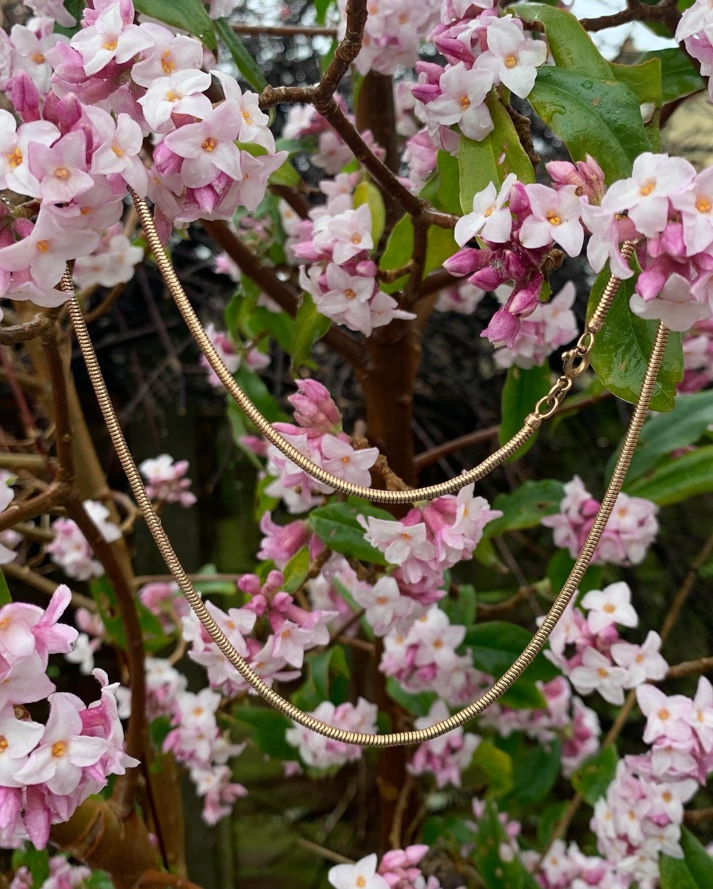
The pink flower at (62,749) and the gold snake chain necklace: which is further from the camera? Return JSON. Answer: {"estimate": "gold snake chain necklace"}
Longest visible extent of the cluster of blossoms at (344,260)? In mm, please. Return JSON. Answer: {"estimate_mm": 41}
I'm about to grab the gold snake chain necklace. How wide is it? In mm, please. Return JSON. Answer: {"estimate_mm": 134}
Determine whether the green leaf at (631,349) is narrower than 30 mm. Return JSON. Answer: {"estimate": true}
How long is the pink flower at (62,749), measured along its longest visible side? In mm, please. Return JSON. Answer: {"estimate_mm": 19}
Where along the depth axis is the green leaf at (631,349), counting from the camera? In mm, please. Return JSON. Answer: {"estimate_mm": 241}
